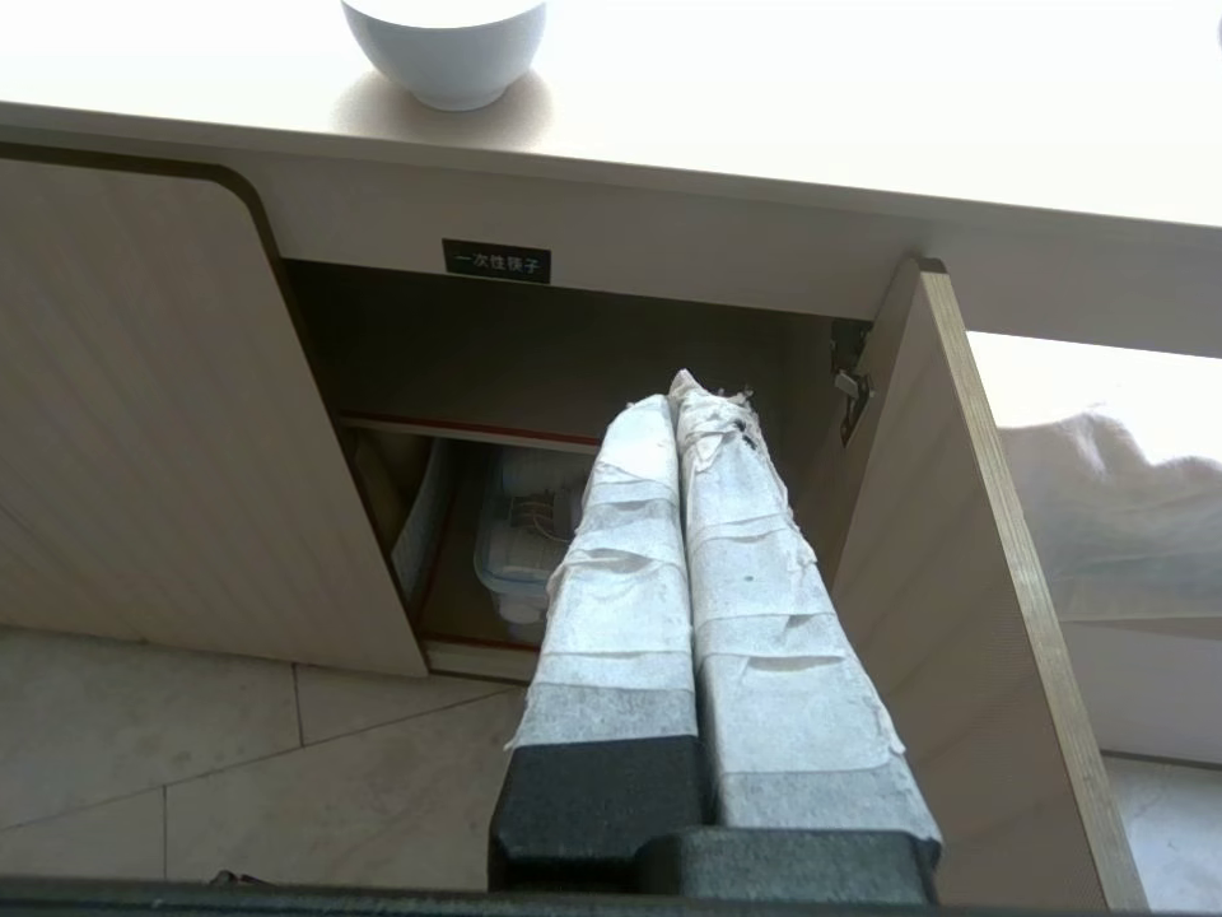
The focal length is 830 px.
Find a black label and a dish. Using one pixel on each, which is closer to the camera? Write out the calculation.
Black label: at (498, 260), depth: about 51.2 cm
Dish: at (446, 47), depth: about 39.3 cm
Comparison: 39.3 < 51.2
Closer to the camera: dish
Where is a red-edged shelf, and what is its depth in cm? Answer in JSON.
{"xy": [465, 432], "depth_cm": 86.2}
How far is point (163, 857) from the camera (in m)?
1.08
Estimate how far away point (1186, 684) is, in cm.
95.6
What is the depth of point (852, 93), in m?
0.47
